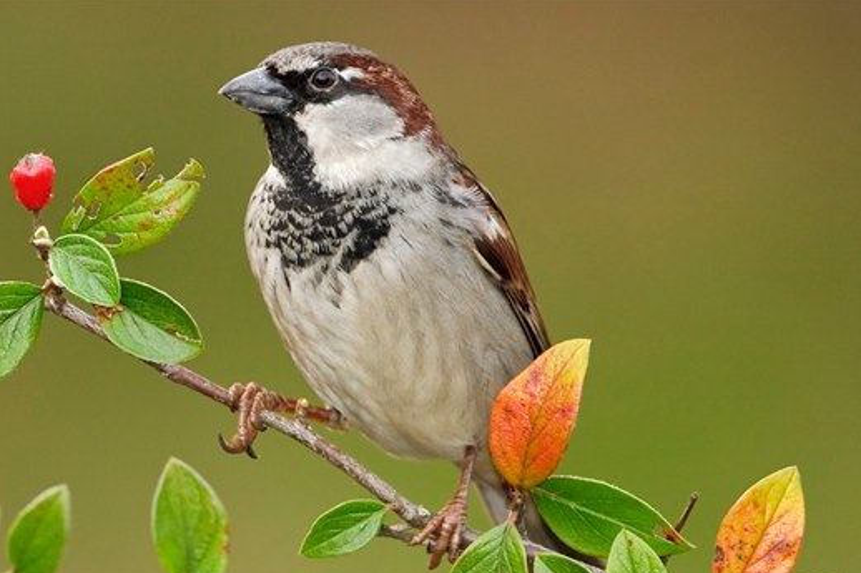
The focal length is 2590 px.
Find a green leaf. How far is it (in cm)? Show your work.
Position in the image: (602, 517)
Edge pixels: (532, 494), (692, 545)
Size in pixels = sqrt((692 - 532)**2 + (545 - 494)**2) = 168 px
Actual size ~ 2.8 cm
Depth = focal length * actual size / size in pixels = 2590 * 2.8 / 168 = 43.2 cm
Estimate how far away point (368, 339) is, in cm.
52.5
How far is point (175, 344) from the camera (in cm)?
41.2
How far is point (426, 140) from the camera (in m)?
0.546
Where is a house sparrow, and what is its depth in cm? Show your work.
Position in the image: (389, 263)
Edge pixels: (300, 48), (529, 537)
Size in pixels = sqrt((529 - 300)**2 + (537 - 48)**2) = 540 px
Actual size ~ 11.1 cm
Depth = focal length * actual size / size in pixels = 2590 * 11.1 / 540 = 53.2 cm
